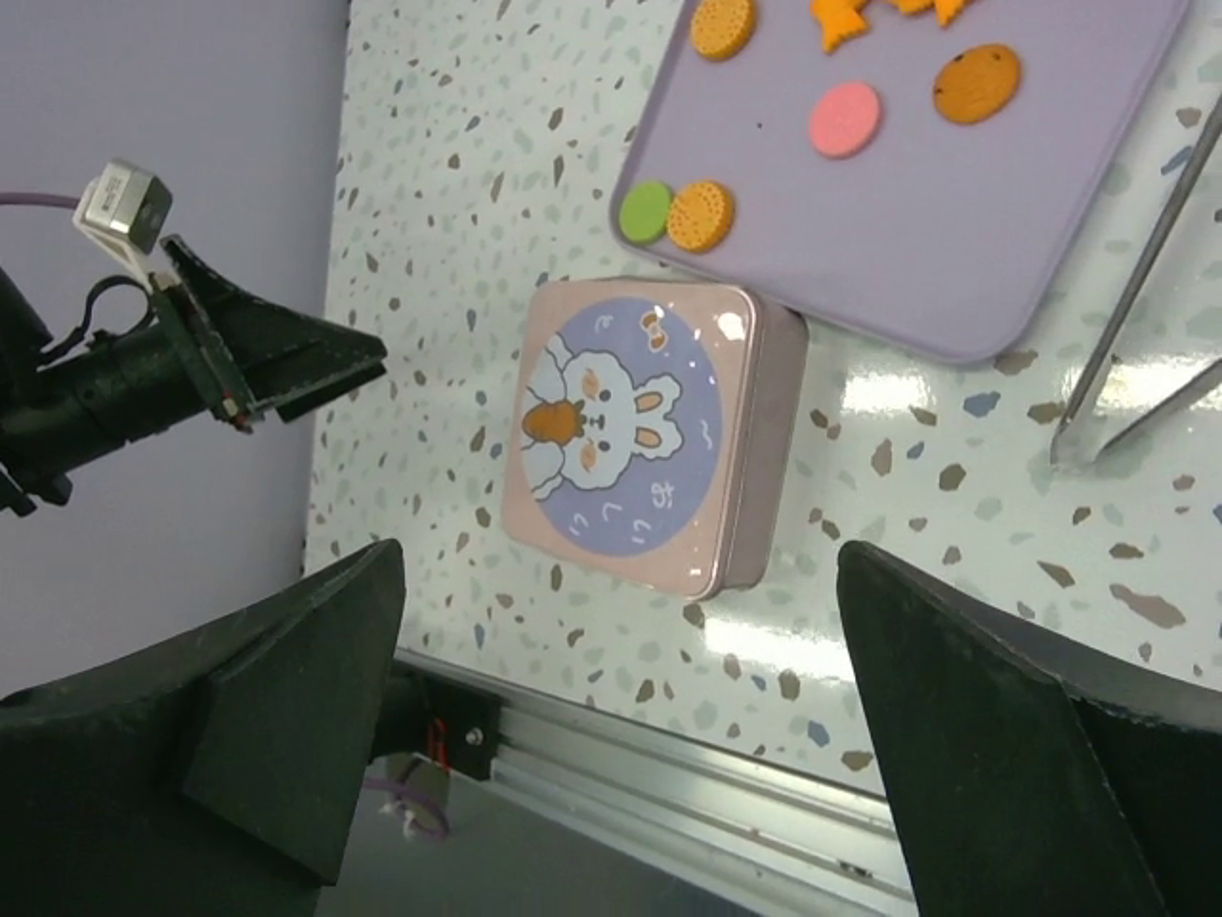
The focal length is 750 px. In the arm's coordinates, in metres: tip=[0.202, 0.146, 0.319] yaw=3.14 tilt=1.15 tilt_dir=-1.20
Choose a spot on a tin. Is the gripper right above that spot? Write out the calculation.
Tin: at (640, 430)
Spot straight below the gripper: (1003, 567)
Offset right in the image ≈ -0.183 m
Offset up in the image ≈ 0.085 m
Image right, in the arm's axes = (cos(yaw), sin(yaw)) = (cos(3.14), sin(3.14)) = (-1.000, 0.002)
Image up, in the arm's axes = (-sin(yaw), cos(yaw)) = (-0.002, -1.000)
Move = offset right × image right + offset up × image up = -0.183 × (-1.000, 0.002) + 0.085 × (-0.002, -1.000) = (0.183, -0.085) m
Target = tip + move = (0.202, 0.146) + (0.183, -0.085) = (0.385, 0.061) m
Length of the move = √(0.183² + (-0.085)²) = 0.202 m
Lined up (within 0.02 m)? 0.202 ≥ 0.02, so no
